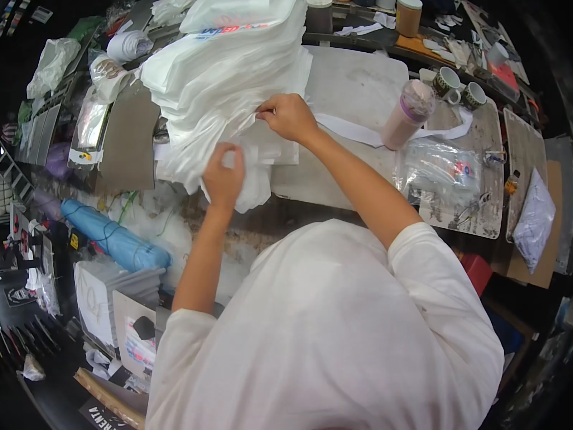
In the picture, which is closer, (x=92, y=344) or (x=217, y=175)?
(x=217, y=175)

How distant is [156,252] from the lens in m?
1.492

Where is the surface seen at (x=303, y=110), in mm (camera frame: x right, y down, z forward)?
(34, -186, 365)

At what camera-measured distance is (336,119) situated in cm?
60.4

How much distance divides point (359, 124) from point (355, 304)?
541 mm

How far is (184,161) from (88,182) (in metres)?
2.451

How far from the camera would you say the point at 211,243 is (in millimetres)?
401

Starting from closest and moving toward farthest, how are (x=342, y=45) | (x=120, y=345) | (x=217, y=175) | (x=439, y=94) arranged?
(x=217, y=175) → (x=439, y=94) → (x=342, y=45) → (x=120, y=345)

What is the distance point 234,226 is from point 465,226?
1324 mm

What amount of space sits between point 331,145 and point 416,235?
197 mm

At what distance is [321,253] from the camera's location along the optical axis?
361mm

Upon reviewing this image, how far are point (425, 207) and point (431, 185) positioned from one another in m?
0.072

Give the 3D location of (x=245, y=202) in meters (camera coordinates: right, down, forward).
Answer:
(-0.108, -0.033, 0.582)

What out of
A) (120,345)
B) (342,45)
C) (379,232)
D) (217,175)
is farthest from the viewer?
(120,345)

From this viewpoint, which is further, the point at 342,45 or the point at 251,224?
the point at 251,224

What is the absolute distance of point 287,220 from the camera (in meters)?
1.479

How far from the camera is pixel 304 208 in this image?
1503 mm

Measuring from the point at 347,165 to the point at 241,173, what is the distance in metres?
0.191

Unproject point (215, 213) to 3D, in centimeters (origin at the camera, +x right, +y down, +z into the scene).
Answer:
(-13.2, -0.2, 40.2)

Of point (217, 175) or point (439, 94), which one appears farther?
point (439, 94)

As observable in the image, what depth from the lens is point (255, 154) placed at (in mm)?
497

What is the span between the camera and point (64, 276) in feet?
4.611

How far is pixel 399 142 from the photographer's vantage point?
0.516m
